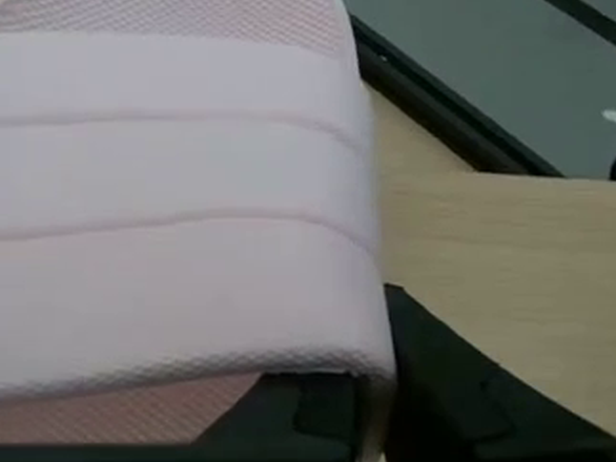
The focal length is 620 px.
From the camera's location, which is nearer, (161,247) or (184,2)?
(161,247)

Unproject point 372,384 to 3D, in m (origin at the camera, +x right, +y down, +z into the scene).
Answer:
(0.008, 0.019, 0.079)

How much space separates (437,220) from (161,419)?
4.22 inches

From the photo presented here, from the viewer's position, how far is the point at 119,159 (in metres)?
0.097

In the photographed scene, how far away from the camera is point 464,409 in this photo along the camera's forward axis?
0.213 ft

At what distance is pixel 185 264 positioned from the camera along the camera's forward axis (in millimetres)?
87

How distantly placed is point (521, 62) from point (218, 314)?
5.173 feet

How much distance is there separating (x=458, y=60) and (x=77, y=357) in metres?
1.540

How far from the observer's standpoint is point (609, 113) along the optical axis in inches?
56.41

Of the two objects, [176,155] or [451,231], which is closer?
[176,155]

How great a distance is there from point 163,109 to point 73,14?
36 mm

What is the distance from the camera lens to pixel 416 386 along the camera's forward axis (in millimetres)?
73

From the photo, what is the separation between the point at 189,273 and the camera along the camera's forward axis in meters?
0.086

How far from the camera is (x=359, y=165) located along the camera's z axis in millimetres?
108

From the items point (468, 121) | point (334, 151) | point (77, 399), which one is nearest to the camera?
point (77, 399)

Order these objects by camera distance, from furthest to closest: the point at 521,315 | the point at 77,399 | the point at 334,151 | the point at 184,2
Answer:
1. the point at 521,315
2. the point at 184,2
3. the point at 334,151
4. the point at 77,399

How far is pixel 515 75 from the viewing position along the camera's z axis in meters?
1.483

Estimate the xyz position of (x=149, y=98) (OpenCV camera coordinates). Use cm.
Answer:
(-2.7, -2.2, 10.4)

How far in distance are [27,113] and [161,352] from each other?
0.048m

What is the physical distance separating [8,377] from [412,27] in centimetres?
159.0

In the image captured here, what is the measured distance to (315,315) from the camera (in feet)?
0.273

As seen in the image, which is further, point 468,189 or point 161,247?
point 468,189

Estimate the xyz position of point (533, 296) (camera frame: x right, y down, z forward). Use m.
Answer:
(0.059, 0.017, 0.162)
